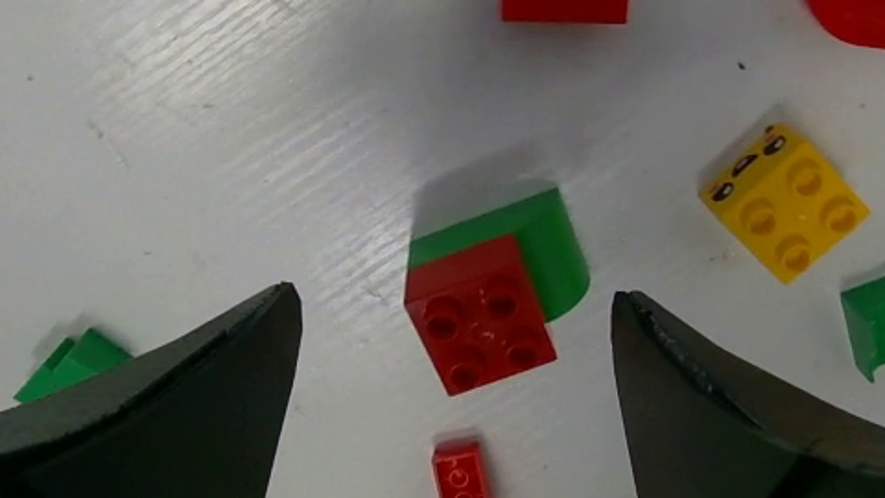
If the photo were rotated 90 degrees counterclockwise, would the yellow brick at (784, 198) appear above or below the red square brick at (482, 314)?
above
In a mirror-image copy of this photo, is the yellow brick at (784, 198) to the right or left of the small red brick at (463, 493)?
left
